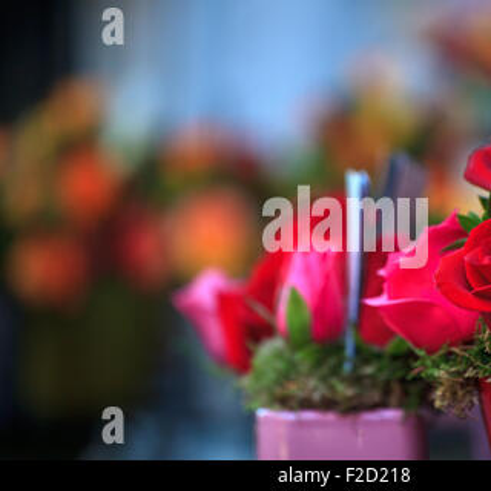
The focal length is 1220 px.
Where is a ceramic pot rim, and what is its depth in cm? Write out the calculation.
Location: (336, 415)
Endpoints: (257, 415), (418, 415)
Size in pixels = 418 - 257 = 161 px
Real size ≈ 7.6 cm
Distance = focal length × real size / size in pixels = 1220 × 7.6 / 161 = 57.6 cm
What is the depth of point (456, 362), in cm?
52.3
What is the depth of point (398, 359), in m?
0.581
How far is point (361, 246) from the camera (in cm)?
57.4
